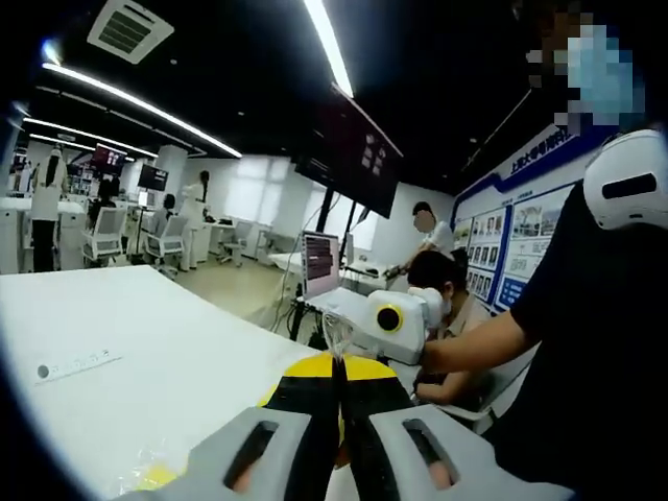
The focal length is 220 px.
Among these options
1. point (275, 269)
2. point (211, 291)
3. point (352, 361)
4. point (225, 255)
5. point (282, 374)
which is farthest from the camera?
point (275, 269)

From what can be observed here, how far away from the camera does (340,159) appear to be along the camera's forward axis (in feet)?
2.306

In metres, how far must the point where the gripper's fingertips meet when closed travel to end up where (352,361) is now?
0.033

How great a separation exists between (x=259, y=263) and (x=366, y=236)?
243.3 centimetres

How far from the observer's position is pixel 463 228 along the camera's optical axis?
10.697 ft

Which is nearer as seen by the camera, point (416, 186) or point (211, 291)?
point (211, 291)

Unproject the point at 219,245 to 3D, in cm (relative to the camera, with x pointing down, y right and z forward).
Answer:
(-9.9, -247.6, 414.9)

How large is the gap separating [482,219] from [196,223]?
416.1cm

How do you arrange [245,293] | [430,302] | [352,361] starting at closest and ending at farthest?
[352,361], [430,302], [245,293]

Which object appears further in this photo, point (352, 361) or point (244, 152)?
point (244, 152)

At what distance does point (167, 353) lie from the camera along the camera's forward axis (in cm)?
36.7

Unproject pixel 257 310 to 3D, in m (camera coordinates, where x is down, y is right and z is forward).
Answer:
(0.730, -0.987, 2.499)

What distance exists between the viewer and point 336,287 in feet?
3.343

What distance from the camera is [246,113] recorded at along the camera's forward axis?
2.957 metres

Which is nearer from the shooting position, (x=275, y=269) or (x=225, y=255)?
(x=225, y=255)

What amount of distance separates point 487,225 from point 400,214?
2243mm

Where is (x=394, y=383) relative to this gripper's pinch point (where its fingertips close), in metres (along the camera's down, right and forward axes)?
(-0.002, 0.023, -0.055)

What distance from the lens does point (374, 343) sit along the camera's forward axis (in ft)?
0.658

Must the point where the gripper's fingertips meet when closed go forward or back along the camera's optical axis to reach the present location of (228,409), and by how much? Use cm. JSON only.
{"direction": "forward", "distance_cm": 17.3}

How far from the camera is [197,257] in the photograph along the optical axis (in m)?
3.433

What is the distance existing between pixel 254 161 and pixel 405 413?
18.951 feet

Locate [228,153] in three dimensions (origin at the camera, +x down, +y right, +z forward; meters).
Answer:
(-2.586, -2.951, 4.986)

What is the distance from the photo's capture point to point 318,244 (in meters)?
0.864

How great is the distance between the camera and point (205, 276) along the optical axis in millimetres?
3034

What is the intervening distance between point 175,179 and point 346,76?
572.6 centimetres

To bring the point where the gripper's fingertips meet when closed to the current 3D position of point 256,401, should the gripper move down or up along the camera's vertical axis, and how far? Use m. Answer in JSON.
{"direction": "down", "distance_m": 0.257}

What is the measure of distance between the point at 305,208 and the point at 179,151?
4.300m
